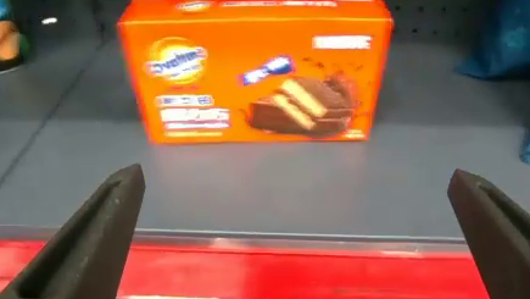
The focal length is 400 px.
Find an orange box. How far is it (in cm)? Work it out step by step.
Location: (255, 64)
Edge pixels: (130, 71), (383, 67)
Span in the image = √((383 - 130)² + (71 - 67)²) = 253 px
True span ≈ 17.7 cm
Distance = focal length · true span / span in the image = 400 · 17.7 / 253 = 28.0 cm
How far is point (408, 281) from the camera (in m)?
0.259
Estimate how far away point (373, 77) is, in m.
0.285
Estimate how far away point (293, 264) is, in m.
0.257
